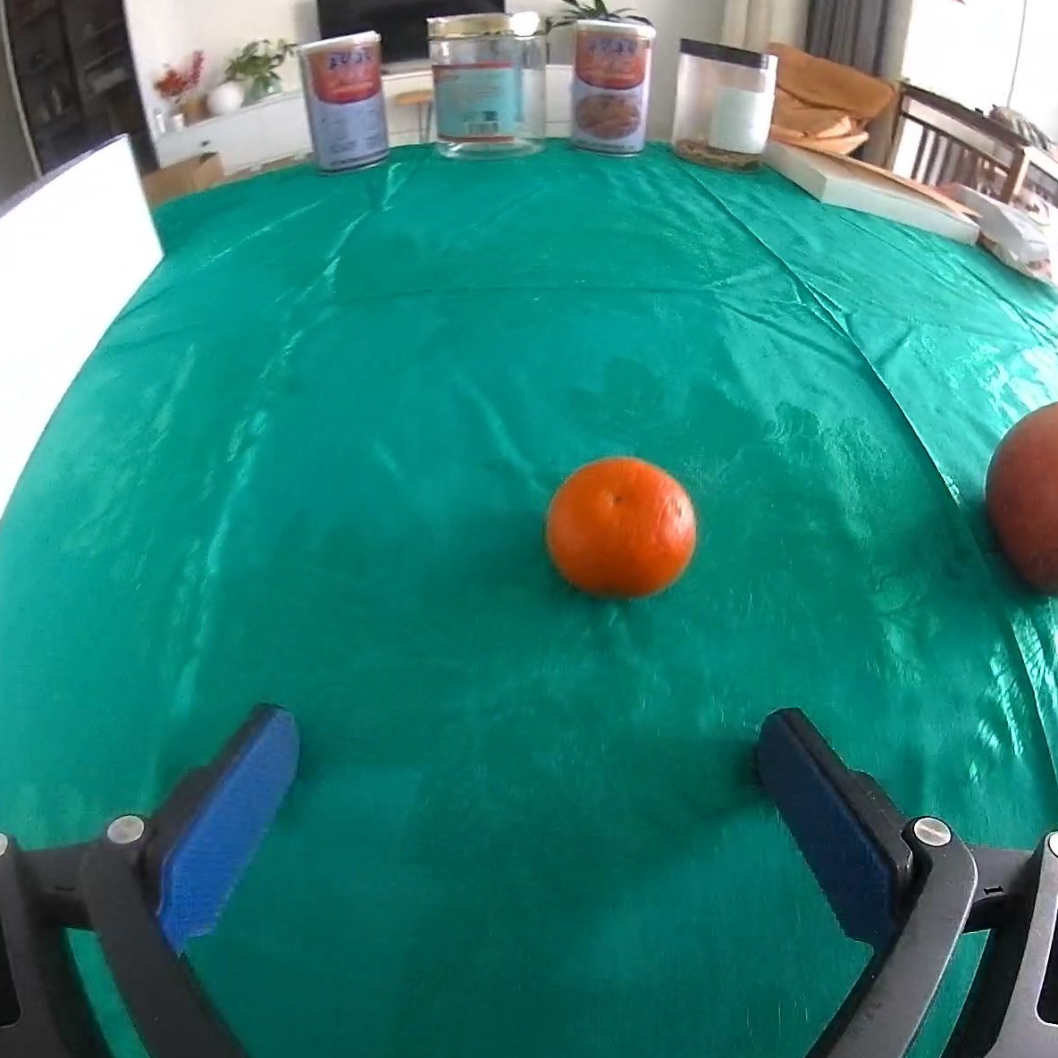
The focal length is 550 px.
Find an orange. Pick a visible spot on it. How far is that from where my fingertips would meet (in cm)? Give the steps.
Where the fingertips would meet: pixel (523, 699), depth ~ 13.1 cm
Orange: pixel (618, 518), depth ~ 11.7 cm
Ahead = object depth - fingertip depth = 11.7 - 13.1 = -1.4 cm
Right of the fingertips ~ 2.0 cm
Down from the fingertips ~ -4.3 cm
Straight-line distance = sqrt(ahead**2 + right**2 + down**2) = sqrt((-1.4)**2 + 2.0**2 + (-4.3)**2) = 4.9 cm
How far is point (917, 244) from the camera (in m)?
0.306
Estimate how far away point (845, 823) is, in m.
0.069
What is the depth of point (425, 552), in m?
0.139
